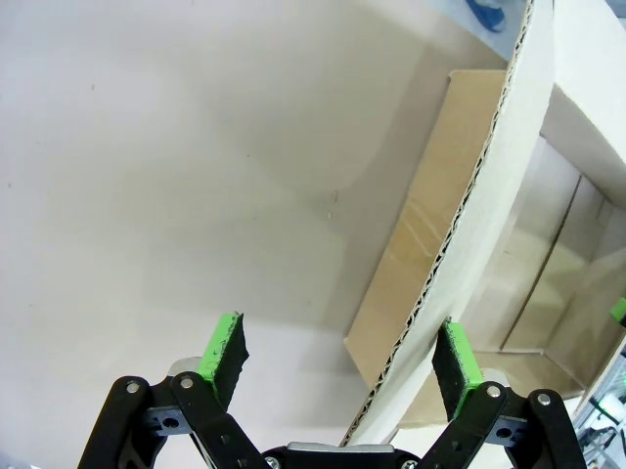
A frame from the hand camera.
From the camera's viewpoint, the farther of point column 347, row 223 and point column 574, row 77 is point column 347, row 223.
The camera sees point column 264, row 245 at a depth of 10.4 inches.
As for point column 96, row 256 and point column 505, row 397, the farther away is point column 96, row 256.
